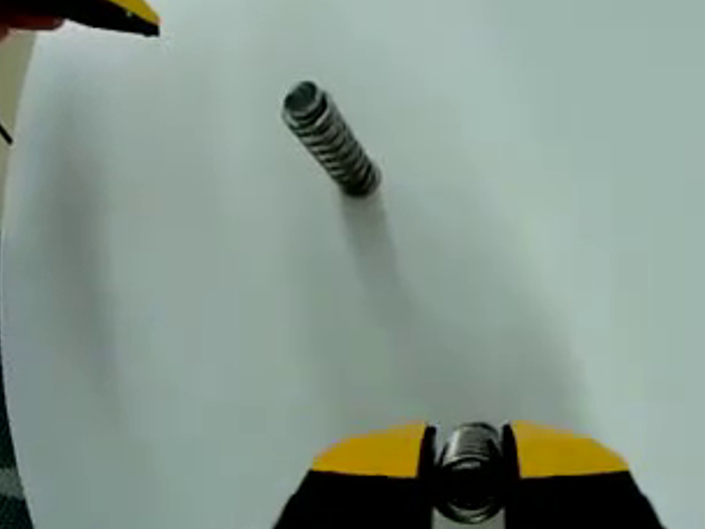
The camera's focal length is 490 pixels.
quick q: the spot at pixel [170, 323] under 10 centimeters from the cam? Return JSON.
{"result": false}
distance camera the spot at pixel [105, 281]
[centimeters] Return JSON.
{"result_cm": 21.5}
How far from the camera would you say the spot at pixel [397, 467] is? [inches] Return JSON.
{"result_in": 3.5}
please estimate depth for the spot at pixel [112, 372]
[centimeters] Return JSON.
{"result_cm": 20.2}
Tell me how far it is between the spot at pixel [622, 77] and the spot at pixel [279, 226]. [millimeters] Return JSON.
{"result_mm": 149}
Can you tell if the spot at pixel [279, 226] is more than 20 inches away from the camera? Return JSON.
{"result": false}
